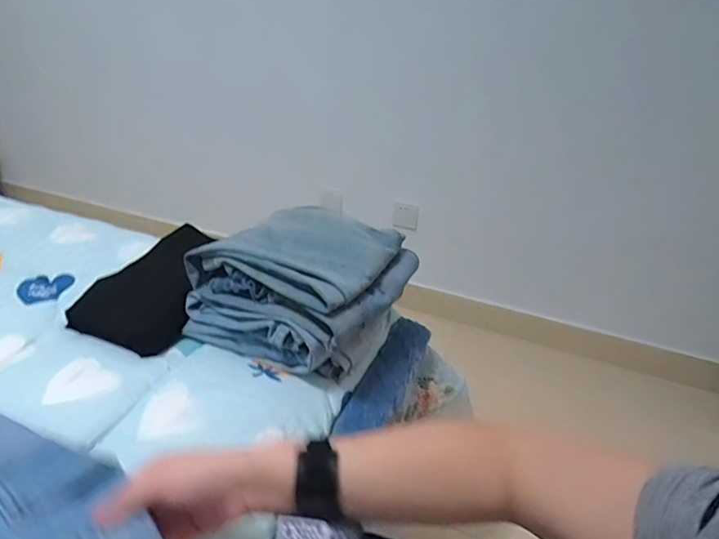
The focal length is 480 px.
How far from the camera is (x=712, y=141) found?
0.86 m

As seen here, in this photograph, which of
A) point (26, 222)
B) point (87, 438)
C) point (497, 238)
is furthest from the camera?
point (497, 238)

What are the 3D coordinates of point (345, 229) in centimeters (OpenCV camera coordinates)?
(-2.2, -6.1, 73.5)

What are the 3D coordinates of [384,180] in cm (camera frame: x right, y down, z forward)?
(7.4, -26.5, 143.6)

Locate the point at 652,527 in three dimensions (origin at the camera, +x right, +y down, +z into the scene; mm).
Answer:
(160, 141, 264)

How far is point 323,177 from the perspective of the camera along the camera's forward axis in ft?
4.98

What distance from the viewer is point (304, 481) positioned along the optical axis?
1.315 ft

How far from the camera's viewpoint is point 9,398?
23.22 inches

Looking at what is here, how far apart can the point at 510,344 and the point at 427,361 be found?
0.89 metres

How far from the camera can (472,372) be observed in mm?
1669

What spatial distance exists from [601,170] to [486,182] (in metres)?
0.28

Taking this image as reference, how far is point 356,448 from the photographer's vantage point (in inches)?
15.83

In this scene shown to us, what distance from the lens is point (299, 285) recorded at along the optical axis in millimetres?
618

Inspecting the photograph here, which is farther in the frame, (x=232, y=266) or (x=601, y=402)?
(x=601, y=402)

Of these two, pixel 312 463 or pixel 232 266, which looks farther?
pixel 232 266

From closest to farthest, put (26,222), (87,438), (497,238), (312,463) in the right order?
(312,463), (87,438), (26,222), (497,238)

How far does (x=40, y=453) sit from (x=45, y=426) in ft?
0.52

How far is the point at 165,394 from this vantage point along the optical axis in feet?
1.96

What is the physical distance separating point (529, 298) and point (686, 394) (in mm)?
515

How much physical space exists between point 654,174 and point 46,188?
7.761 feet

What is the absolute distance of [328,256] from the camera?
0.69 metres

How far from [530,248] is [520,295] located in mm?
199
